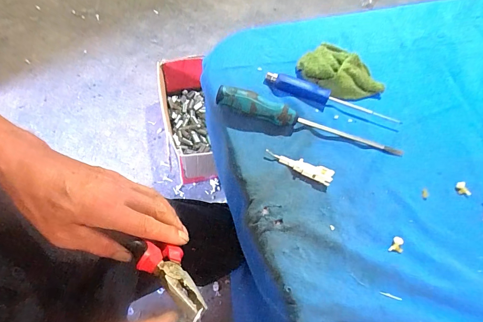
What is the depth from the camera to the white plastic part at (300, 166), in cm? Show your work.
Edge pixels: (265, 154), (332, 180)
Real size parallel to the image plane ≈ 8.9 cm
Size in the image = sqrt((332 - 265)^2 + (180 - 154)^2) = 72 px
Focal length ≈ 320 px
Depth = focal length * real size / size in the image = 320 * 8.9 / 72 = 39.6 cm
